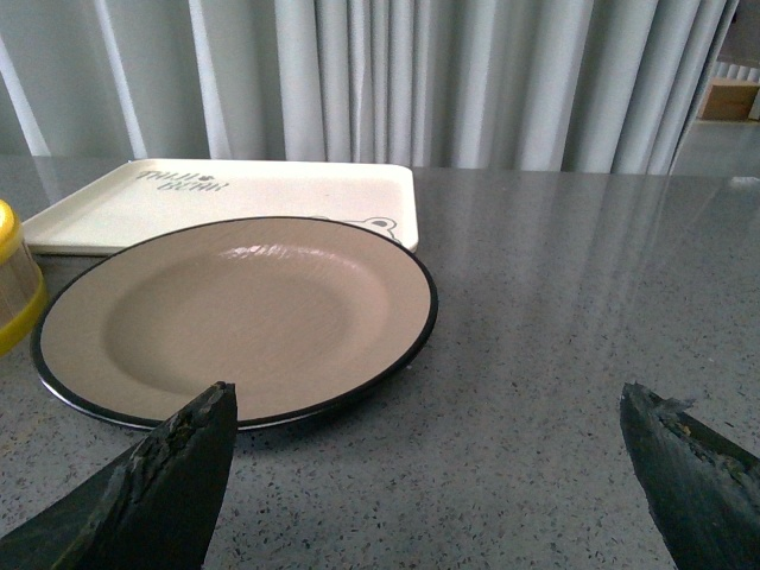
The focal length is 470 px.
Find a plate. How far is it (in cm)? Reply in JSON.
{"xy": [302, 311], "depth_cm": 32.7}
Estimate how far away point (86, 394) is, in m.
0.206
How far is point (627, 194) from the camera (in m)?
0.614
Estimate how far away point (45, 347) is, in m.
0.232
